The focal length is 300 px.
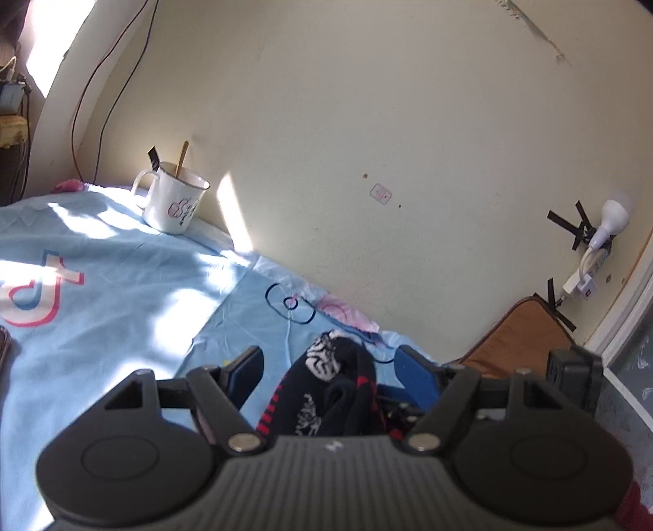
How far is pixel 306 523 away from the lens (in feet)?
0.123

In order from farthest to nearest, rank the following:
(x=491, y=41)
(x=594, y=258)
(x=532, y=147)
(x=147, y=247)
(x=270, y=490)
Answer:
(x=594, y=258) > (x=532, y=147) > (x=491, y=41) > (x=147, y=247) > (x=270, y=490)

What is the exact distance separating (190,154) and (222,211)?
11.7 cm

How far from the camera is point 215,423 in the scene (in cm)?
6.6

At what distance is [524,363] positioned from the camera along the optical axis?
61.2 centimetres

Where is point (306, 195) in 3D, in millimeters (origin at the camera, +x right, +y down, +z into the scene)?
(-44, -139, 481)

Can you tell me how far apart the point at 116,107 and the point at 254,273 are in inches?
16.68

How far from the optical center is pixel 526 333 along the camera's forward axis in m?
0.580

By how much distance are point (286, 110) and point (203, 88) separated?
0.501ft

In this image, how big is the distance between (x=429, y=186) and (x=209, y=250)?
0.370m

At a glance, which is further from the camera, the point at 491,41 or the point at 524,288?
the point at 524,288

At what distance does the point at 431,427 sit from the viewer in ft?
0.211

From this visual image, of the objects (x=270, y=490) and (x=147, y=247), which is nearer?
(x=270, y=490)

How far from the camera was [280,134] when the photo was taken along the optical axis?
441 mm

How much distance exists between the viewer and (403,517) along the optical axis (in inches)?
1.50

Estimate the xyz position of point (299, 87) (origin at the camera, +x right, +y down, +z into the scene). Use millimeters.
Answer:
(-54, -305, 411)

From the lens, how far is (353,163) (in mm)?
464

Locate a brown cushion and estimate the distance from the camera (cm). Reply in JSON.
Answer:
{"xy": [518, 339], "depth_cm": 58.4}
